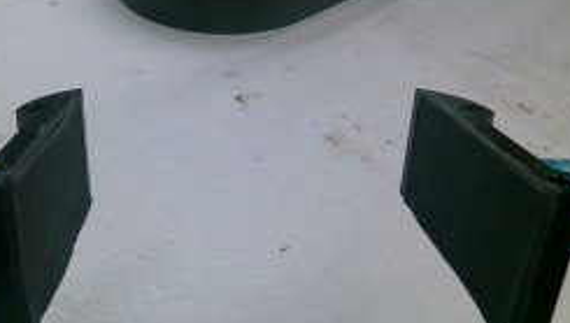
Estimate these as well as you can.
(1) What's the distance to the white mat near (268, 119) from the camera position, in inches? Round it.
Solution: 10 in.
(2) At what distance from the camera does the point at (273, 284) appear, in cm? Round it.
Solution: 18 cm.
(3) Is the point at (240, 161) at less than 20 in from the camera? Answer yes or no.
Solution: Yes.
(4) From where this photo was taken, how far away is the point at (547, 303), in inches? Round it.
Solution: 3 in.
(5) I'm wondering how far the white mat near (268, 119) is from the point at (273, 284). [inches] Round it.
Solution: 4 in.
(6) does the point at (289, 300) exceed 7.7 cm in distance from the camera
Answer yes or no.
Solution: Yes.
